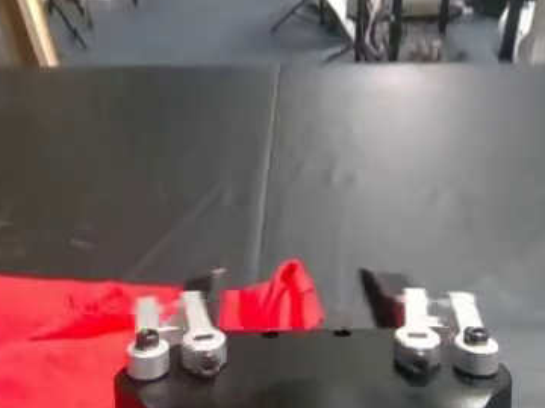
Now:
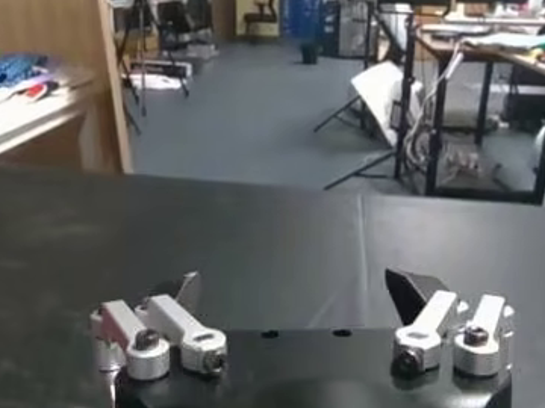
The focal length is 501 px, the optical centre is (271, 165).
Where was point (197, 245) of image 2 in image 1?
[75, 137]
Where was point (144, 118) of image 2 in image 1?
[91, 31]
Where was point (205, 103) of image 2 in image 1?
[155, 10]
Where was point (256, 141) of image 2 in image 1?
[211, 46]
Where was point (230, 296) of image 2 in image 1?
[103, 192]
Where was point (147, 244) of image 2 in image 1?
[13, 141]
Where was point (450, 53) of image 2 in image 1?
out of view
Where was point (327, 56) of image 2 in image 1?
out of view
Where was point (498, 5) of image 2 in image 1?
out of view
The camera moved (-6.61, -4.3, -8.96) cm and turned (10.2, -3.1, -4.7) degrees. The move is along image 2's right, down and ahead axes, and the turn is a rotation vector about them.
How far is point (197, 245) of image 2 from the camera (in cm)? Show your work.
Match in image 1: (75, 137)
Lens distortion: small
With the camera's turn undone = (75, 137) rotated by (-10.2, 3.1, 4.7) degrees = (104, 211)
Shift in x = 104 - 197 = -93 px
Pixels from centre = 104 - 271 = -167 px
Depth = (focal length * move right - pixels from centre * move ahead) / shift = (501 * (-6.61) - (-167) * (-8.96)) / (-93) = (-3311.61 - 1496.32) / (-93) = -4807.93 / (-93) = 51.7 cm
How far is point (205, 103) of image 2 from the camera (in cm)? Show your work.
Match in image 1: (155, 10)
Lens distortion: small
With the camera's turn undone = (155, 10) rotated by (-10.2, 3.1, 4.7) degrees = (196, 97)
Shift in x = 196 - 205 = -9 px, too small to triangulate
Depth by eye: about 424.2 cm
